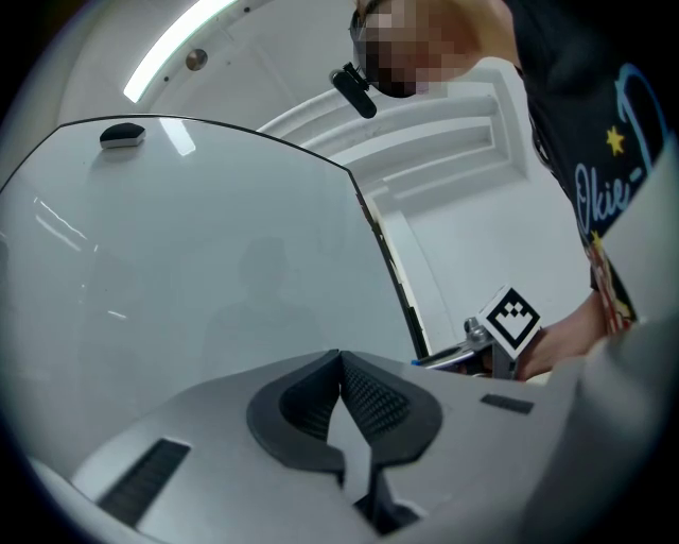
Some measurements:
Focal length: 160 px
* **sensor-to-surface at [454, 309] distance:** 58.1cm
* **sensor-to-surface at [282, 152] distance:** 38.9cm
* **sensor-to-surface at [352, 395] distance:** 8.5cm
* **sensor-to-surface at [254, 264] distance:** 22.0cm
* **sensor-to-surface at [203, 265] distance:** 17.6cm
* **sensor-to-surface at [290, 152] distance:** 41.0cm
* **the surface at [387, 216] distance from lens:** 77.4cm
